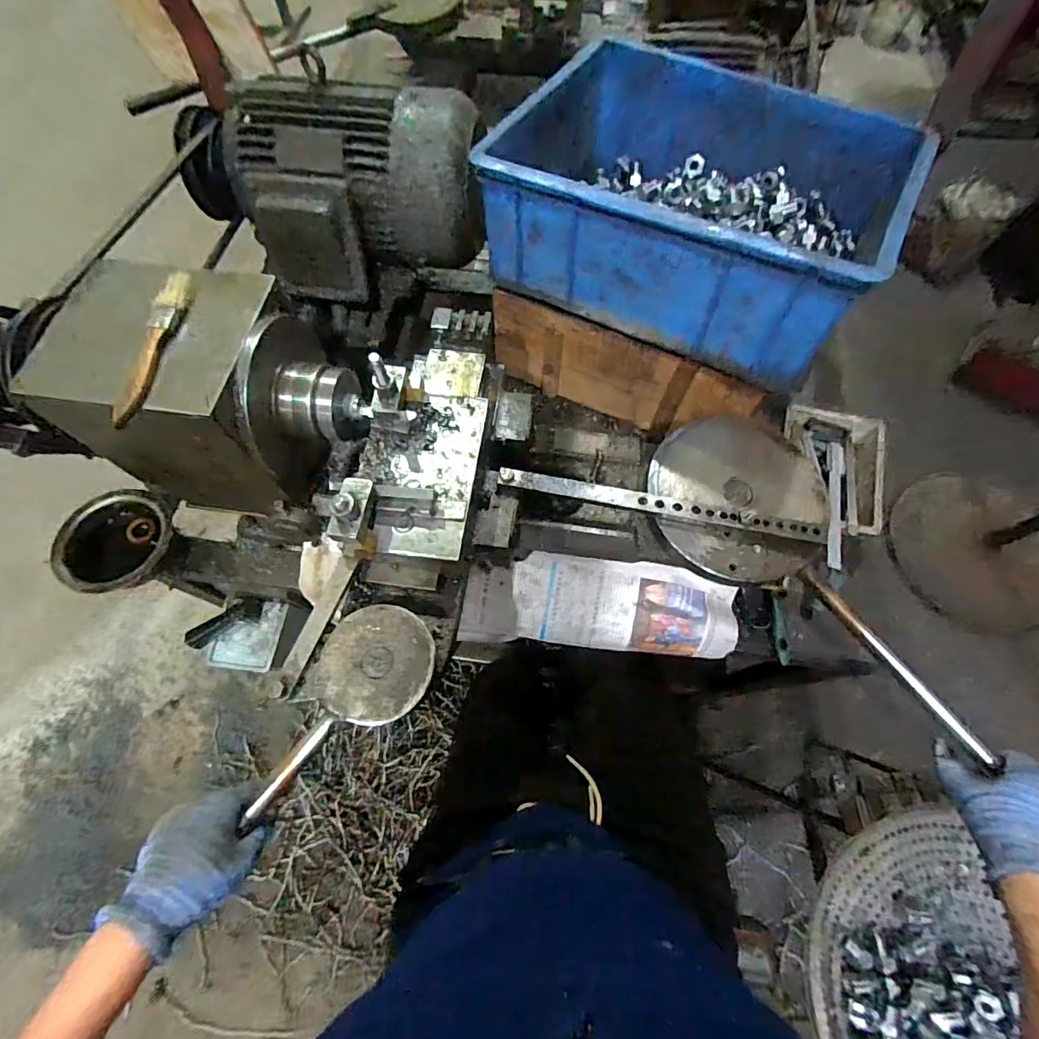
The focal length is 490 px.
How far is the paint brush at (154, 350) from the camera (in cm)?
40.2
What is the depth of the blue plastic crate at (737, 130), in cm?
55.3
